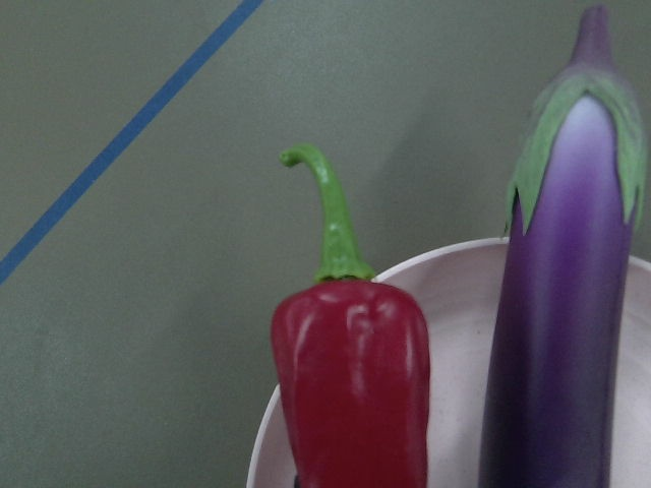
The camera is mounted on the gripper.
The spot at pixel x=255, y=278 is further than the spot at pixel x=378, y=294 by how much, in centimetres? 11.4 centimeters
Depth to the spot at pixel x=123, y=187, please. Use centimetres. 25.1 centimeters
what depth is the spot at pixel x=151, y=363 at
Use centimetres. 22.6 centimeters
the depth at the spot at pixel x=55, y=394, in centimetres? 23.2 centimeters
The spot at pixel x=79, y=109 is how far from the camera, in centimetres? 26.9 centimeters
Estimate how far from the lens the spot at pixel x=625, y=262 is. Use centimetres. 14.6 centimeters
